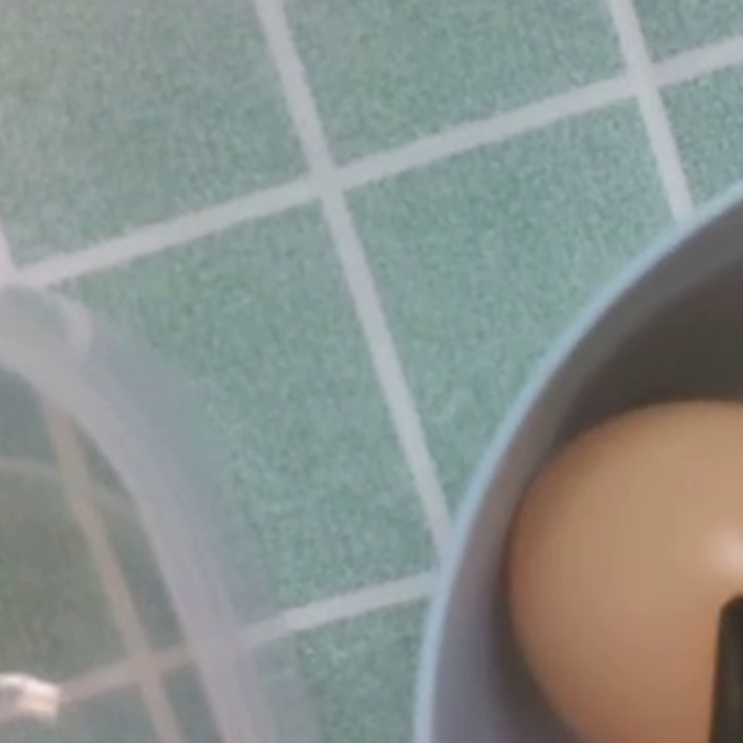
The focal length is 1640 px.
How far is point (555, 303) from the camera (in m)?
0.186
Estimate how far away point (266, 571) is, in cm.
18.9
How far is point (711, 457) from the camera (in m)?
0.152
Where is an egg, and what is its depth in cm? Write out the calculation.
Position in the image: (682, 509)
Edges: (577, 733), (723, 401)
Size in pixels = sqrt((723 - 577)^2 + (733 - 401)^2) = 363 px
Actual size: about 3.4 cm
Depth = focal length * actual size / size in pixels = 1640 * 3.4 / 363 = 15.4 cm
